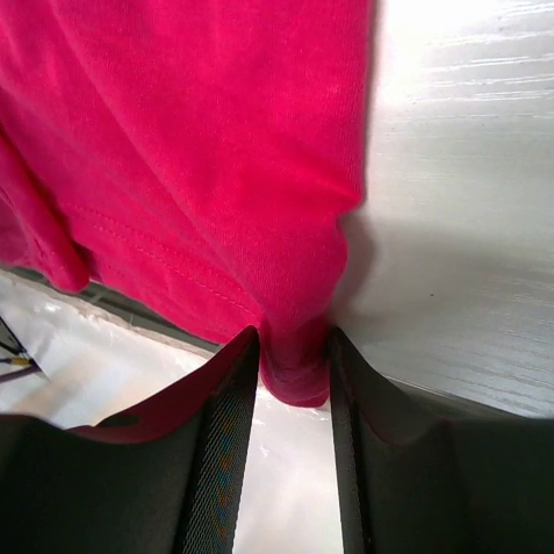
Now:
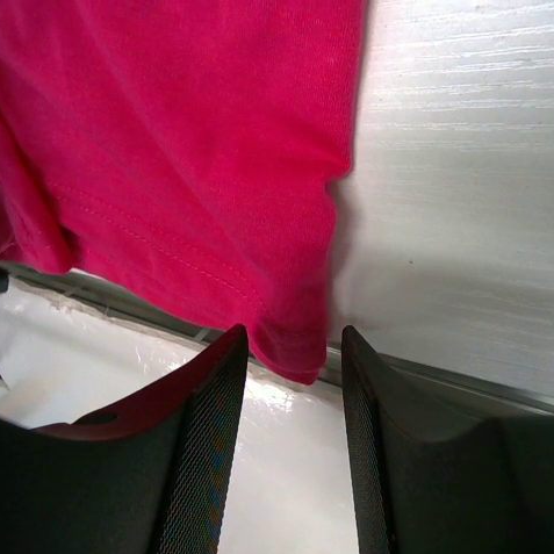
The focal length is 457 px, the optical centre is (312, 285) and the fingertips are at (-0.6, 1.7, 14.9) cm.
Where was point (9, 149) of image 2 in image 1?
[19, 173]
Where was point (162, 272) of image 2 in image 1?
[178, 292]
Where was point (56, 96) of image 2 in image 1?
[57, 123]
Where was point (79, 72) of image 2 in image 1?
[77, 99]
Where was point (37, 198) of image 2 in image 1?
[50, 218]
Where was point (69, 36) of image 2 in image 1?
[64, 63]
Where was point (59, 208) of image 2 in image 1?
[73, 226]
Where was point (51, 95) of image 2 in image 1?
[52, 122]
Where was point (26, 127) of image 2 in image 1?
[34, 150]
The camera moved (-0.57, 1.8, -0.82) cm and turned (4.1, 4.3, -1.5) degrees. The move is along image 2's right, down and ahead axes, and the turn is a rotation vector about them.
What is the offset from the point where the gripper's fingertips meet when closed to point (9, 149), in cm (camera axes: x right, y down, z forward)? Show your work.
In image 1: (19, 173)
Lens distortion: small
Without the rotation = (19, 173) rotated by (-4.1, -4.3, 1.5) degrees = (-24, 194)
Disparity in y = 194 − 149 = 45 px
Pixels from centre = 194 − 285 = -91 px
Depth = (focal length × move down − pixels from centre × move ahead) / disparity = (457 × 1.8 − (-91) × (-0.82)) / 45 = (822.6 − 74.62) / 45 = 747.98 / 45 = 16.6 cm
Right of the camera ≈ -11.2 cm
Down from the camera ≈ -5.0 cm
From the fingertips = (right, down, depth) − fingertips = (-11.2, -5.0, 16.6) − (-0.6, 1.7, 14.9) = (-10.6, -6.7, 1.7) cm
Between the fingers? no
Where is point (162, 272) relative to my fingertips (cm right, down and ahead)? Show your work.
In image 1: (178, 292)
Lens distortion: small
Without the rotation = (178, 292) rotated by (-4.1, -4.3, 1.5) degrees = (139, 321)
Disparity in y = 321 − 272 = 49 px
Pixels from centre = 321 − 285 = 36 px
Depth = (focal length × move down − pixels from centre × move ahead) / disparity = (457 × 1.8 − 36 × (-0.82)) / 49 = (822.6 − (-29.52)) / 49 = 852.12 / 49 = 17.4 cm
Right of the camera = (x − centre x) × depth / focal length = (162 − 312) × 17.4 / 457 = -5.7 cm
Down from the camera = (y − centre y) × depth / focal length = (272 − 285) × 17.4 / 457 = -0.5 cm
From the fingertips = (right, down, depth) − fingertips = (-5.7, -0.5, 17.4) − (-0.6, 1.7, 14.9) = (-5.1, -2.2, 2.5) cm
Between the fingers? no
